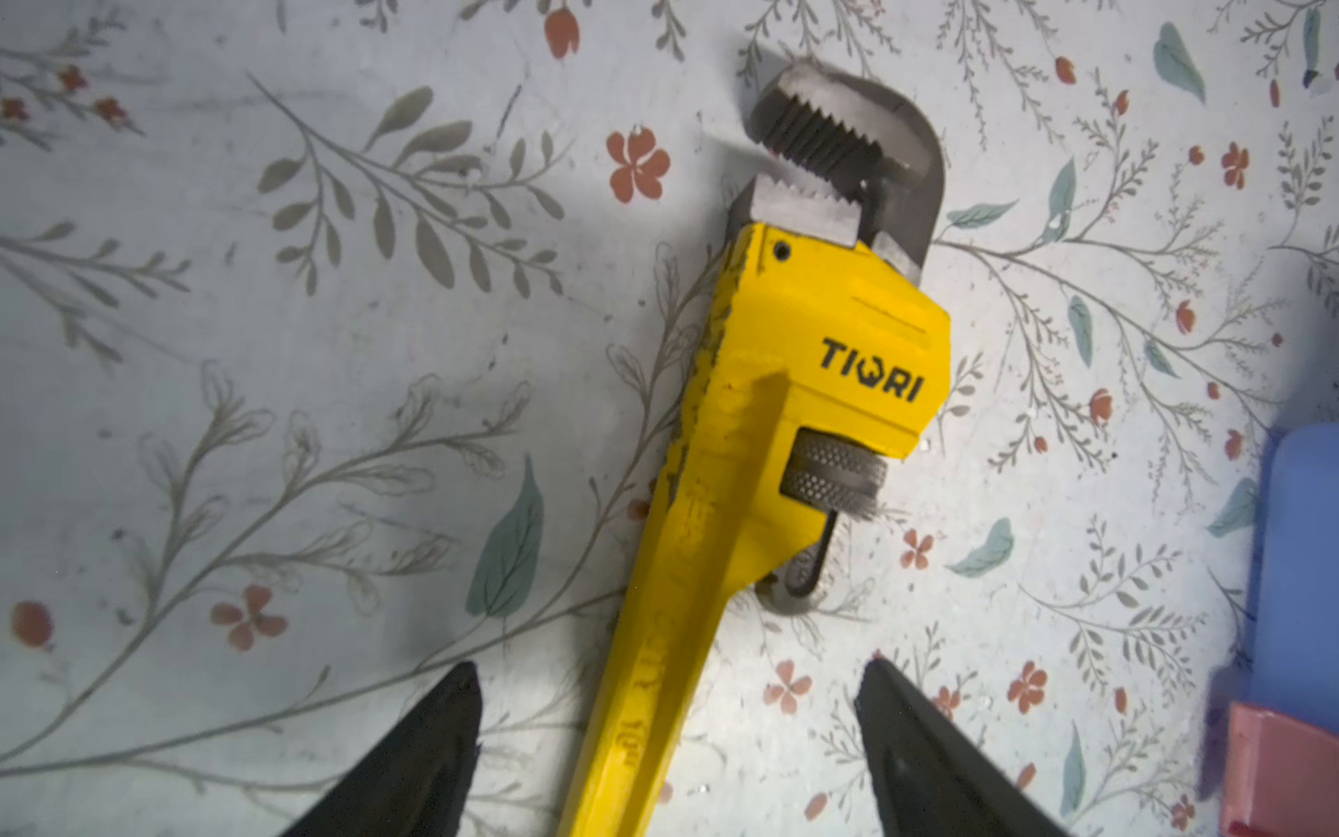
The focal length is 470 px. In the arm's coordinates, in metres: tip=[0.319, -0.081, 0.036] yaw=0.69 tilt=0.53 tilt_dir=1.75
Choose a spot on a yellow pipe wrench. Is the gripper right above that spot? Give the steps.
Yellow pipe wrench: pixel (816, 390)
Where the gripper would land: (648, 653)
Error right in the picture ~ 0.037 m
Error up in the picture ~ 0.056 m
Picture right, in the arm's axes = (cos(yaw), sin(yaw)) = (cos(0.69), sin(0.69)) = (0.771, 0.637)
Picture up, in the arm's axes = (-sin(yaw), cos(yaw)) = (-0.637, 0.771)
Move = error right * picture right + error up * picture up = 0.037 * (0.771, 0.637) + 0.056 * (-0.637, 0.771) = (-0.007, 0.067) m
New position = tip + move = (0.319, -0.081) + (-0.007, 0.067) = (0.312, -0.014) m
Distance to move = sqrt((-0.007)**2 + 0.067**2) = 0.067 m
Lined up (within 0.02 m)? 0.067 >= 0.02, so no
